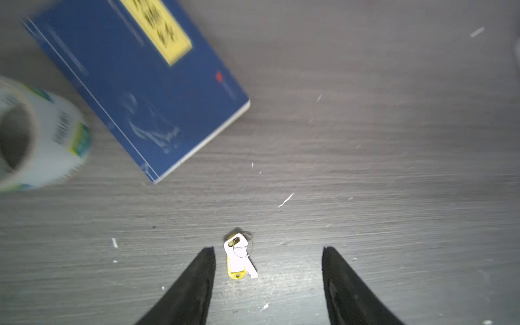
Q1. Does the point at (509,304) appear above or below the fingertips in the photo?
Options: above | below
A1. below

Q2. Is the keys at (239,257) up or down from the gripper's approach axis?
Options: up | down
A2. down

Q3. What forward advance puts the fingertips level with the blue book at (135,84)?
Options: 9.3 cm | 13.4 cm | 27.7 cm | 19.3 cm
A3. 13.4 cm

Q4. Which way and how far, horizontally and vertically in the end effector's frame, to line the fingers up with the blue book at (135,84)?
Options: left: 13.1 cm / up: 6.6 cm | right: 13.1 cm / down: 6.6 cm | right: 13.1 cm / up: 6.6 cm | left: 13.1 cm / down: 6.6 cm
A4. left: 13.1 cm / up: 6.6 cm

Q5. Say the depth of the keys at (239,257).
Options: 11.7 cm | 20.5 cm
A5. 20.5 cm

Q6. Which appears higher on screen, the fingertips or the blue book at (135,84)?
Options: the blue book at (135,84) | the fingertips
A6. the blue book at (135,84)

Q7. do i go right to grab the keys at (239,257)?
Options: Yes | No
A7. No

